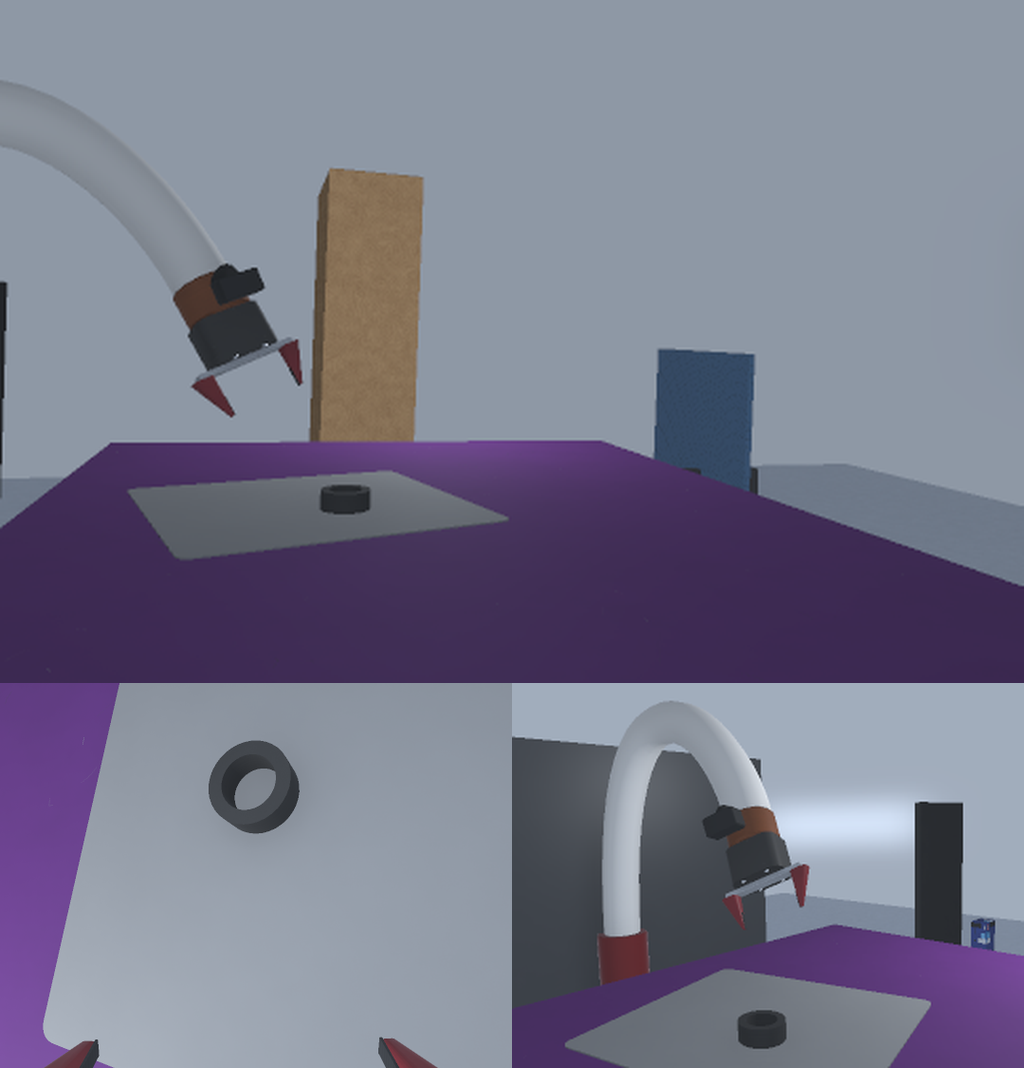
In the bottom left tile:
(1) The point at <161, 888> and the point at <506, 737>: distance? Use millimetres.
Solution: 202 millimetres.
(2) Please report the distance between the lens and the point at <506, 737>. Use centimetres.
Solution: 18.4 centimetres.
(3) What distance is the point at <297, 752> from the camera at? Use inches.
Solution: 8.7 inches.
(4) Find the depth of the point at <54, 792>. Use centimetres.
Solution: 28.8 centimetres.
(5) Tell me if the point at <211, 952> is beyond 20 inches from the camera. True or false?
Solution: False.
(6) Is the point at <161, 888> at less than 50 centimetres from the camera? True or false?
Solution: True.
